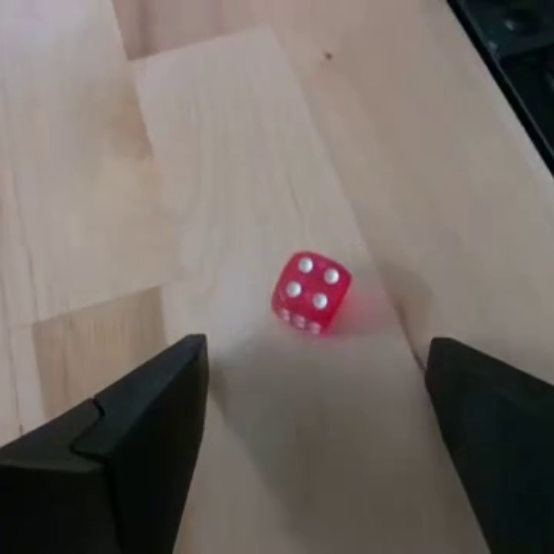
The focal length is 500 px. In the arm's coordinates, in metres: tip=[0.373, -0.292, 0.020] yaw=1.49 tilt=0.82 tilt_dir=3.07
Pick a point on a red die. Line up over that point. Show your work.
Red die: pixel (311, 293)
Going straight down, the gripper lands at: (320, 368)
Offset right in the picture: about -0.002 m
Offset up in the picture: about 0.011 m
Picture right, in the arm's axes = (cos(yaw), sin(yaw)) = (cos(1.49), sin(1.49)) = (0.081, 0.997)
Picture up, in the arm's axes = (-sin(yaw), cos(yaw)) = (-0.997, 0.081)
Move = offset right * picture right + offset up * picture up = -0.002 * (0.081, 0.997) + 0.011 * (-0.997, 0.081) = (-0.011, -0.001) m
Target = tip + move = (0.373, -0.292) + (-0.011, -0.001) = (0.362, -0.293) m
Distance to move = sqrt((-0.011)^2 + (-0.001)^2) = 0.011 m
Already lined up (within 0.02 m)? 0.011 < 0.02, so yes
